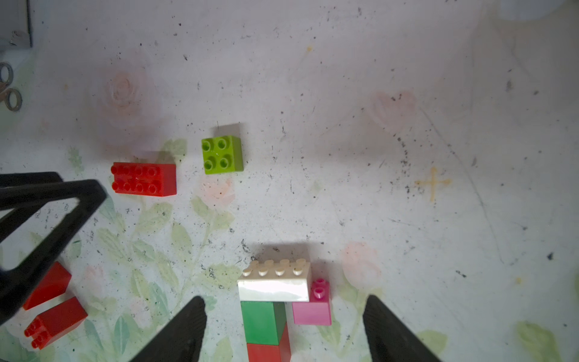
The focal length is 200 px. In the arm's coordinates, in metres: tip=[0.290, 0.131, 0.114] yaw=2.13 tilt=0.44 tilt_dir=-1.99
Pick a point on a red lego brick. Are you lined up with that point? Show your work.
Red lego brick: at (139, 179)
Where the gripper would land: (312, 234)
Offset right in the picture: about -0.176 m
Offset up in the picture: about 0.047 m
Picture right, in the arm's axes = (cos(yaw), sin(yaw)) = (cos(2.13), sin(2.13)) = (-0.531, 0.848)
Picture up, in the arm's axes = (-sin(yaw), cos(yaw)) = (-0.848, -0.531)
Move = offset right * picture right + offset up * picture up = -0.176 * (-0.531, 0.848) + 0.047 * (-0.848, -0.531) = (0.054, -0.174) m
New position = tip + move = (0.290, 0.131) + (0.054, -0.174) = (0.344, -0.043) m
Length of the move = sqrt(0.054^2 + (-0.174)^2) = 0.182 m
Lined up (within 0.02 m)? 0.182 >= 0.02, so no
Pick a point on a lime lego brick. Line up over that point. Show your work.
Lime lego brick: at (222, 148)
Where the gripper would land: (312, 234)
Offset right in the picture: about -0.080 m
Offset up in the picture: about 0.074 m
Picture right, in the arm's axes = (cos(yaw), sin(yaw)) = (cos(2.13), sin(2.13)) = (-0.531, 0.848)
Picture up, in the arm's axes = (-sin(yaw), cos(yaw)) = (-0.848, -0.531)
Move = offset right * picture right + offset up * picture up = -0.080 * (-0.531, 0.848) + 0.074 * (-0.848, -0.531) = (-0.020, -0.107) m
New position = tip + move = (0.290, 0.131) + (-0.020, -0.107) = (0.270, 0.024) m
Length of the move = sqrt((-0.020)^2 + (-0.107)^2) = 0.109 m
Lined up already (within 0.02 m)? 0.109 >= 0.02, so no
